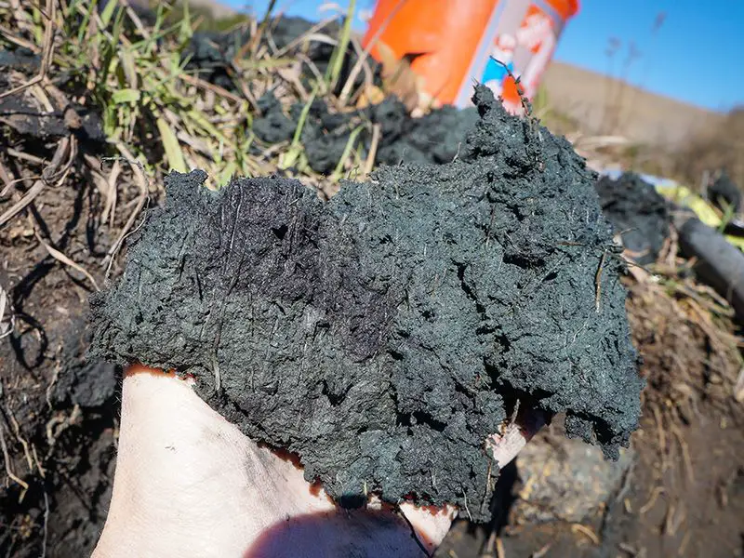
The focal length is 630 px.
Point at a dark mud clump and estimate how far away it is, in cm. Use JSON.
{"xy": [390, 311], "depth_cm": 23.9}
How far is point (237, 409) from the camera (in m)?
0.232
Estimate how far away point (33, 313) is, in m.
0.276
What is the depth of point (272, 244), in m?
0.224
